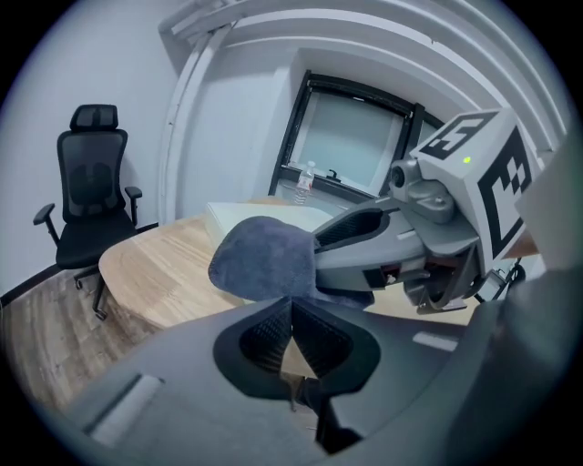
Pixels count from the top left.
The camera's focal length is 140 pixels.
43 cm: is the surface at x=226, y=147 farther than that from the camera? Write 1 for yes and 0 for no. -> 1
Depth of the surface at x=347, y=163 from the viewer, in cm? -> 98.7 cm
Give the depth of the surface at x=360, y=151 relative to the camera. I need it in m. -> 0.931 m
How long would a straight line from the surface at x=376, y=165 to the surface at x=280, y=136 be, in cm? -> 77.6 cm
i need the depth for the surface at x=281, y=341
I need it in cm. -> 8.7 cm
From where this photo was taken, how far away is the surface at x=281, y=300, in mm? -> 97 mm
